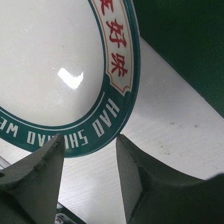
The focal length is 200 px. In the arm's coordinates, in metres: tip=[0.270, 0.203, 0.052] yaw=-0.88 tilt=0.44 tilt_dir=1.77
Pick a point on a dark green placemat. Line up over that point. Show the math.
Dark green placemat: pixel (220, 60)
Going straight down, the gripper lands at: (96, 126)
Error right in the picture ≈ 0.069 m
Error up in the picture ≈ 0.058 m
Picture right, in the arm's axes = (cos(yaw), sin(yaw)) = (cos(-0.88), sin(-0.88)) = (0.637, -0.771)
Picture up, in the arm's axes = (-sin(yaw), cos(yaw)) = (0.771, 0.637)
Move = error right × picture right + error up × picture up = 0.069 × (0.637, -0.771) + 0.058 × (0.771, 0.637) = (0.089, -0.016) m
New position = tip + move = (0.270, 0.203) + (0.089, -0.016) = (0.359, 0.187) m
Length of the move = √(0.089² + (-0.016)²) = 0.090 m
Lined up before moving (within 0.02 m)? 0.090 ≥ 0.02, so no
